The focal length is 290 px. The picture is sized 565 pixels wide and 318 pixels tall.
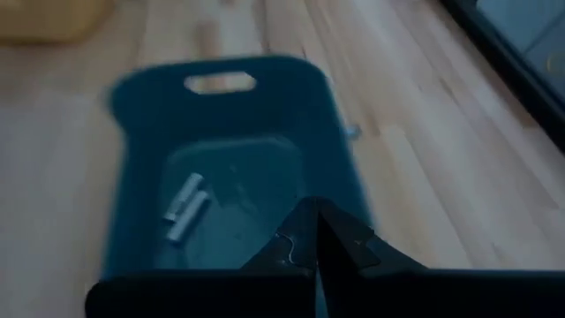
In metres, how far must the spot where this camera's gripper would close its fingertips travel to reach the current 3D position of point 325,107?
0.10

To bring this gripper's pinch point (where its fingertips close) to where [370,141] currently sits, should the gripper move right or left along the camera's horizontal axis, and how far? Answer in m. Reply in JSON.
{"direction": "right", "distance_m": 0.066}

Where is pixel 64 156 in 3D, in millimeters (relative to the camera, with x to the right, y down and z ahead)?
(-197, -3, 251)

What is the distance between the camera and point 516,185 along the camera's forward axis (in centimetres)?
23.8

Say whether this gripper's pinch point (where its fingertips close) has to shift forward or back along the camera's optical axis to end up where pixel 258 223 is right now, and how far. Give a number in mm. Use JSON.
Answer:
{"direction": "forward", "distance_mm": 106}

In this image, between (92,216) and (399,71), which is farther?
(399,71)

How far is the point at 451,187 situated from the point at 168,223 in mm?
228

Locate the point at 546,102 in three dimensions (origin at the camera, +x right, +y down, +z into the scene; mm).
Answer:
(245, -55, 267)

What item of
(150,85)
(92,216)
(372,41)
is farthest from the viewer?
(372,41)

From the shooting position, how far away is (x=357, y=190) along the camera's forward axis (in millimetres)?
149

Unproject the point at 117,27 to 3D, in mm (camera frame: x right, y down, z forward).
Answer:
(-211, -166, 356)

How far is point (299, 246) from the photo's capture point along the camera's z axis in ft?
0.22

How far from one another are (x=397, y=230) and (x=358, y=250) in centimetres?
16.9

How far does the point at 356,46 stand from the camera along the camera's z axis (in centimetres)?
33.6

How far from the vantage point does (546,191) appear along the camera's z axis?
0.23 metres

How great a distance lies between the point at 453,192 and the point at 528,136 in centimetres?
10.6

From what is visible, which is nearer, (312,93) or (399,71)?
(312,93)

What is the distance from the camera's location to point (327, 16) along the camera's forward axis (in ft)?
1.21

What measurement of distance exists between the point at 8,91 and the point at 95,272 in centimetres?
23.5

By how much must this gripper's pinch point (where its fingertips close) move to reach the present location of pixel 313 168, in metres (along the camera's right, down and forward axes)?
(0.011, -0.012, 0.117)

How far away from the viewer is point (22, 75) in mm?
307

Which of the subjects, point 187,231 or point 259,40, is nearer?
point 187,231

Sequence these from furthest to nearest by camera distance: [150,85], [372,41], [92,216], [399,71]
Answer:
[372,41] > [399,71] > [92,216] > [150,85]

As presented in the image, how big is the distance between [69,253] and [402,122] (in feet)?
0.97

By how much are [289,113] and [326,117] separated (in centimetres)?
4.9

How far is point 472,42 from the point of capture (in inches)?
13.30

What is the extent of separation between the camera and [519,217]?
8.74 inches
